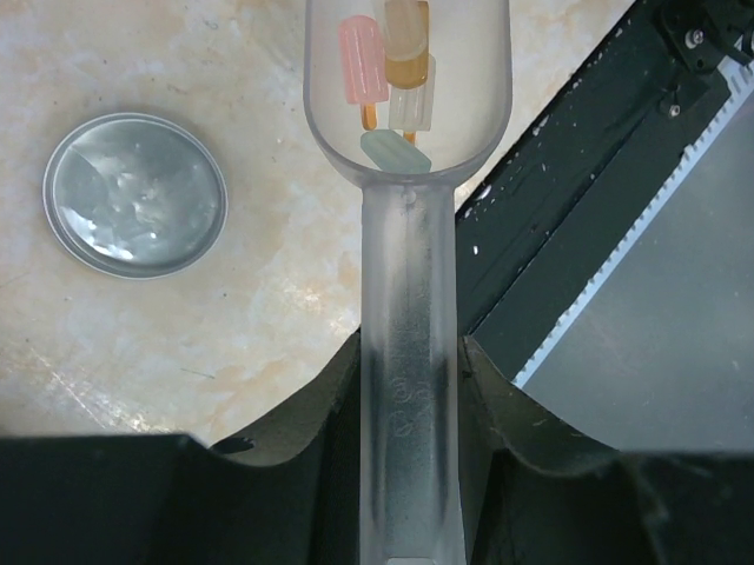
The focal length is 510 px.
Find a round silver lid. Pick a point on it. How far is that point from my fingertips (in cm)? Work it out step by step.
Where the fingertips would meet: at (412, 349), depth ≈ 14.9 cm
Round silver lid: at (134, 191), depth ≈ 26.9 cm
Ahead = object depth - fingertip depth = 26.9 - 14.9 = 12.0 cm
Right of the fingertips ≈ -14.8 cm
Down from the fingertips ≈ -6.8 cm
Distance = sqrt(ahead^2 + right^2 + down^2) = sqrt(12.0^2 + (-14.8)^2 + (-6.8)^2) = 20.2 cm
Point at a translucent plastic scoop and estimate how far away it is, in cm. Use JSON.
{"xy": [409, 165], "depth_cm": 12.6}
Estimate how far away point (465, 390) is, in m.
0.11
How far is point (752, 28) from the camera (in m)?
0.40
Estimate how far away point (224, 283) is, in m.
0.30
